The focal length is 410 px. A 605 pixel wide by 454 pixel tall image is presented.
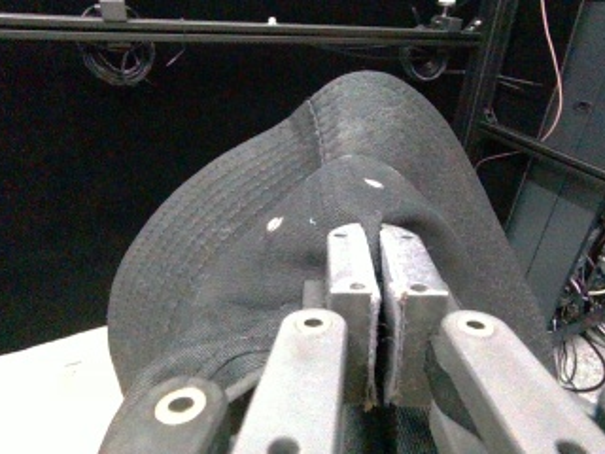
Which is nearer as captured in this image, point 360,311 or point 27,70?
point 360,311

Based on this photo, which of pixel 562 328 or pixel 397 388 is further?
pixel 562 328

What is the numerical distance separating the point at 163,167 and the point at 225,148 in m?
0.17

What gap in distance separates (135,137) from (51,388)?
0.66m

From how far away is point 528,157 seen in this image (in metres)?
1.25

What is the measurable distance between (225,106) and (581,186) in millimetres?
1028

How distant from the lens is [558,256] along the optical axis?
1247mm

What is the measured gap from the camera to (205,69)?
3.337ft

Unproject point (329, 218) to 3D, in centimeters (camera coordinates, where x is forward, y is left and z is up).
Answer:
(12.5, -0.9, 0.3)

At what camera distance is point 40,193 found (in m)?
1.01

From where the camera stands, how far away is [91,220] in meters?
1.09

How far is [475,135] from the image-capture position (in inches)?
52.87

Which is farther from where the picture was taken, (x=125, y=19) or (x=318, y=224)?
(x=125, y=19)

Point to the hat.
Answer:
(241,263)

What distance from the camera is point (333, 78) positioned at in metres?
1.16

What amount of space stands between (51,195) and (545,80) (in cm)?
137.5

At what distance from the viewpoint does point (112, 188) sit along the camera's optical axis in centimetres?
107.0

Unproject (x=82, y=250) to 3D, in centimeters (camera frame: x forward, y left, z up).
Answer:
(111.5, 57.7, -6.2)
